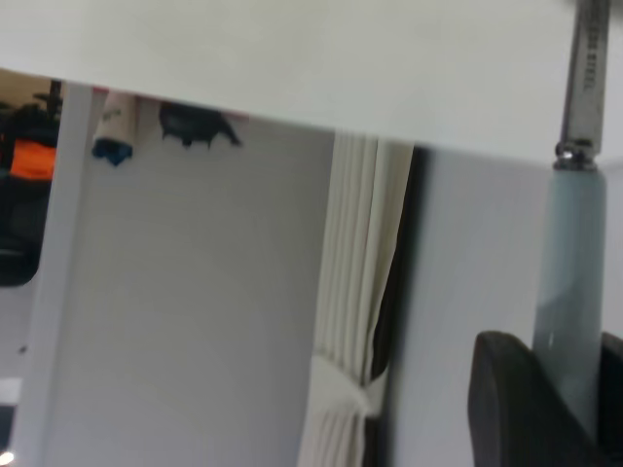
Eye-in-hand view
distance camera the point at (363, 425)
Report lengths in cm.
about 118.8 centimeters

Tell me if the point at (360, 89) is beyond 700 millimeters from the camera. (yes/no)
no

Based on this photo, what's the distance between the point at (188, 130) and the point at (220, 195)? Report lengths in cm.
about 19.1 centimeters

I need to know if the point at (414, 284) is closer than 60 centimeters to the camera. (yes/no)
no

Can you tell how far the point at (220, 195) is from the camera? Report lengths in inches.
about 60.1 inches

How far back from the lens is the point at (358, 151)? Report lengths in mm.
about 1287 millimeters

